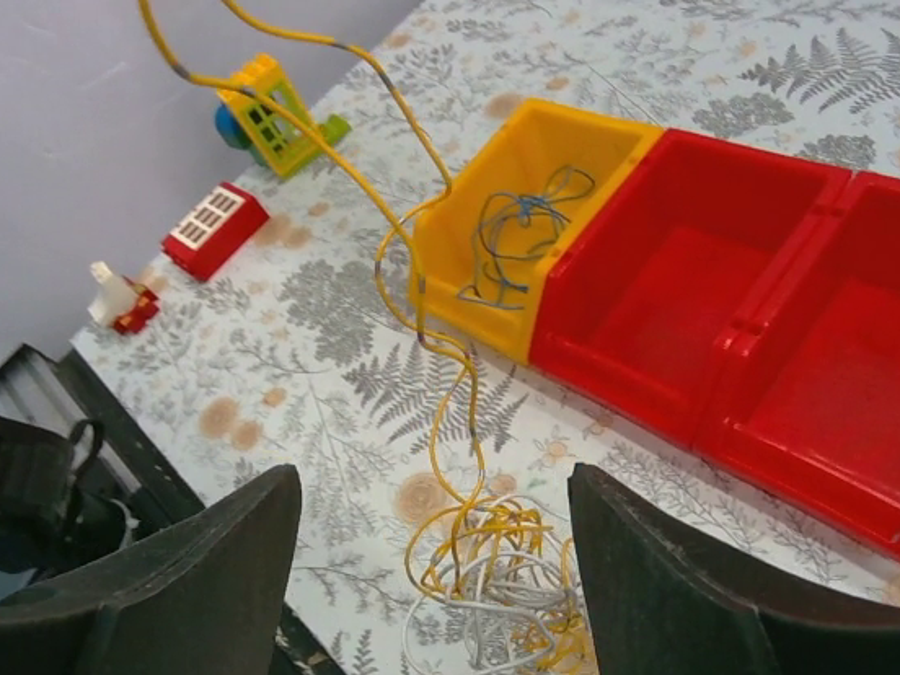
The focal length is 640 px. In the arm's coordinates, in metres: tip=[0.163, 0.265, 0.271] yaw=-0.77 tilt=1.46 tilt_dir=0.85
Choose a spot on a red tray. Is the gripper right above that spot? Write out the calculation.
Red tray: at (646, 300)
Going straight down, the gripper lands at: (600, 672)
Gap right in the image ~ 0.065 m
Gap up in the image ~ 0.245 m
Image right, in the arm's axes = (cos(yaw), sin(yaw)) = (cos(-0.77), sin(-0.77)) = (0.718, -0.696)
Image up, in the arm's axes = (-sin(yaw), cos(yaw)) = (0.696, 0.718)
Move = gap right * image right + gap up * image up = 0.065 * (0.718, -0.696) + 0.245 * (0.696, 0.718) = (0.217, 0.131) m
Goal = tip + move = (0.163, 0.265) + (0.217, 0.131) = (0.380, 0.396) m
Length of the move = sqrt(0.217**2 + 0.131**2) = 0.253 m
Lined up (within 0.02 m)? 0.253 >= 0.02, so no
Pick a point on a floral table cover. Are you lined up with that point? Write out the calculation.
Floral table cover: at (269, 366)
Going straight down, the gripper lands at: (600, 672)
Gap right in the image ~ -0.252 m
Gap up in the image ~ 0.264 m
Image right, in the arm's axes = (cos(yaw), sin(yaw)) = (cos(-0.77), sin(-0.77)) = (0.718, -0.696)
Image up, in the arm's axes = (-sin(yaw), cos(yaw)) = (0.696, 0.718)
Move = gap right * image right + gap up * image up = -0.252 * (0.718, -0.696) + 0.264 * (0.696, 0.718) = (0.003, 0.365) m
Goal = tip + move = (0.163, 0.265) + (0.003, 0.365) = (0.166, 0.630) m
Length of the move = sqrt(0.003**2 + 0.365**2) = 0.365 m
Lined up (within 0.02 m)? 0.365 >= 0.02, so no
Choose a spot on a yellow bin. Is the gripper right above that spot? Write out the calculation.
Yellow bin: at (548, 137)
Going straight down, the gripper lands at: (600, 672)
Gap right in the image ~ 0.018 m (as if seen from straight overhead; perspective puts the point's pixel left of the landing spot)
Gap up in the image ~ 0.379 m
Image right, in the arm's axes = (cos(yaw), sin(yaw)) = (cos(-0.77), sin(-0.77)) = (0.718, -0.696)
Image up, in the arm's axes = (-sin(yaw), cos(yaw)) = (0.696, 0.718)
Move = gap right * image right + gap up * image up = 0.018 * (0.718, -0.696) + 0.379 * (0.696, 0.718) = (0.277, 0.260) m
Goal = tip + move = (0.163, 0.265) + (0.277, 0.260) = (0.440, 0.525) m
Length of the move = sqrt(0.277**2 + 0.260**2) = 0.380 m
Lined up (within 0.02 m)? 0.380 >= 0.02, so no
